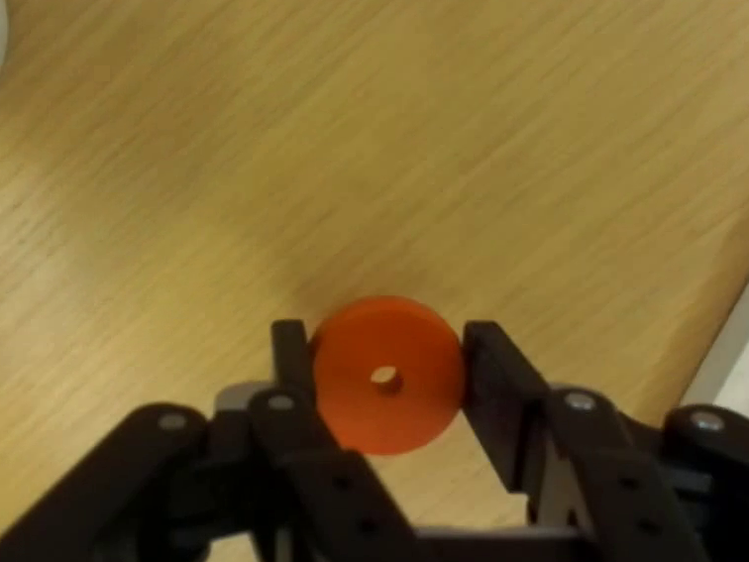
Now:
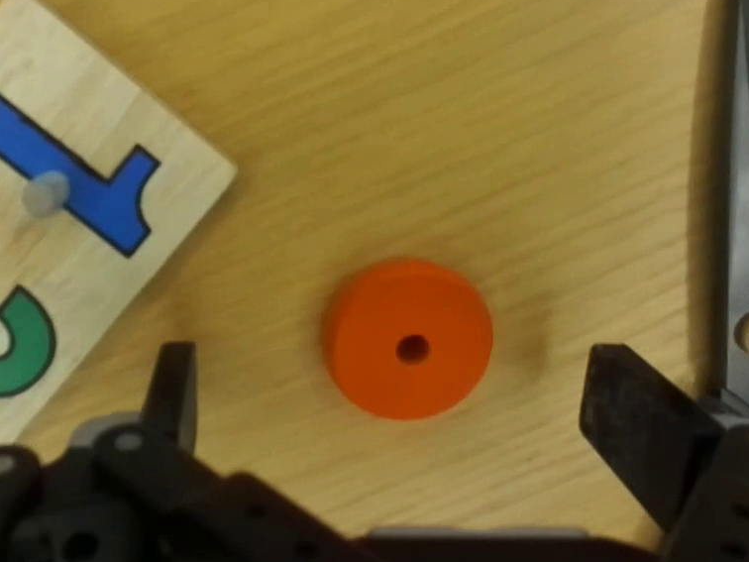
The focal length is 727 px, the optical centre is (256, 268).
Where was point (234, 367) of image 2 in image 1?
out of view
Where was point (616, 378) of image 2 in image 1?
on the gripper
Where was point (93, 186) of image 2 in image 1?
out of view
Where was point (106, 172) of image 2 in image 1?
out of view
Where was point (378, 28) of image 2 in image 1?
out of view
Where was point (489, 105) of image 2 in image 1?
out of view
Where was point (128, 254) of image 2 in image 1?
out of view
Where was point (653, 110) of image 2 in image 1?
out of view
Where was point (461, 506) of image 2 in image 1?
out of view
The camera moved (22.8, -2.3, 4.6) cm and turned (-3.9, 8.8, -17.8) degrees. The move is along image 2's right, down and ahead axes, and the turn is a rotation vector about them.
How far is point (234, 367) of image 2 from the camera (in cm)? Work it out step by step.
Match in image 1: out of view, so can't triangulate
Estimated depth ≈ 16.7 cm
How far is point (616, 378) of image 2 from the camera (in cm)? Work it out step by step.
Match in image 1: it moves with the camera, so can't triangulate
Estimated depth ≈ 14.5 cm
